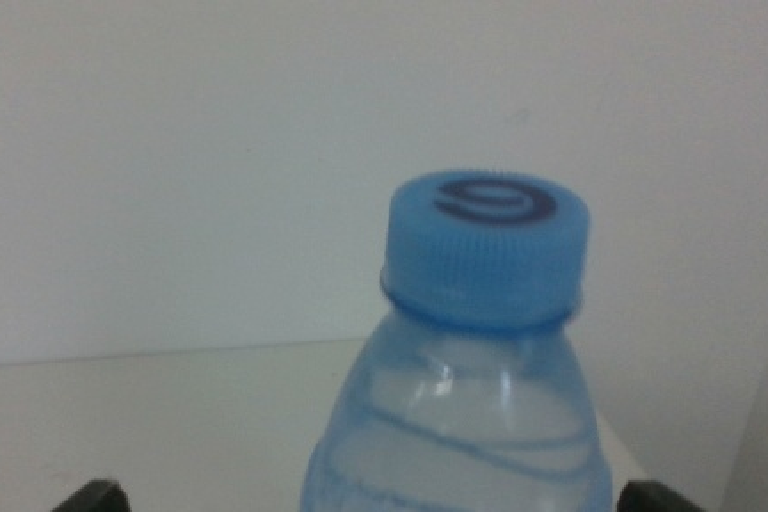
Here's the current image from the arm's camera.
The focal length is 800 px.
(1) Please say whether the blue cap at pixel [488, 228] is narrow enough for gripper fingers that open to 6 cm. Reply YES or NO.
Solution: NO.
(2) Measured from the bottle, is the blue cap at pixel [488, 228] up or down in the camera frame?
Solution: up
